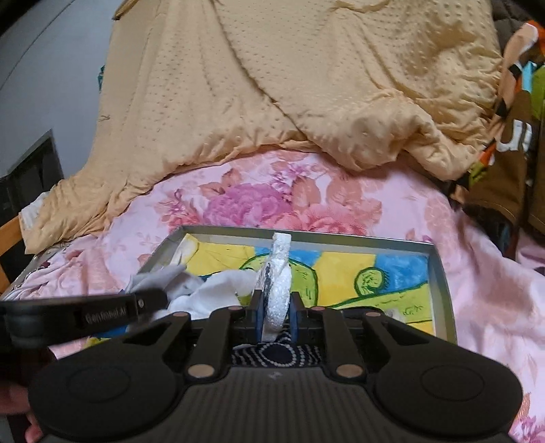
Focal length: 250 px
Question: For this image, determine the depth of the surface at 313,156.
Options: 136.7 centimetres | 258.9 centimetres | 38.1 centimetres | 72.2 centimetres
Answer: 38.1 centimetres

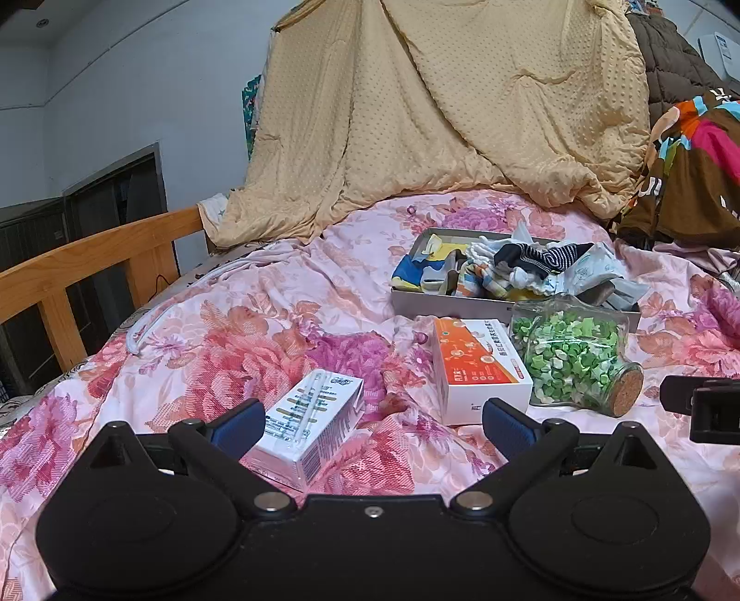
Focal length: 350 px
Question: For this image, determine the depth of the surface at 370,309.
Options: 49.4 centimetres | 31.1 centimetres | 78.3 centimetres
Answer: 49.4 centimetres

